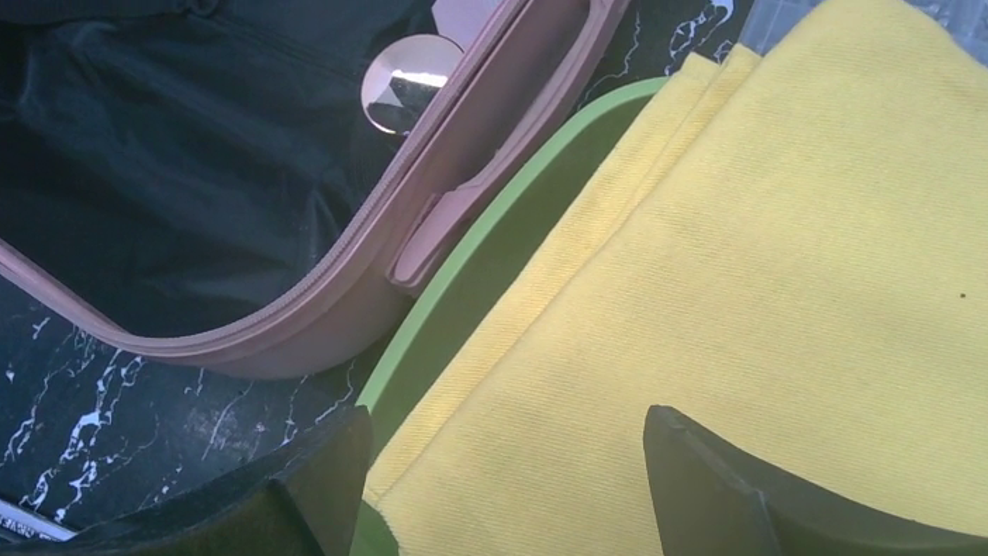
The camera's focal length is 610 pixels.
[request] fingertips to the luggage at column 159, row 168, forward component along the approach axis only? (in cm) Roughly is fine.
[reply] 26 cm
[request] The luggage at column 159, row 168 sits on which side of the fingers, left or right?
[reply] Left
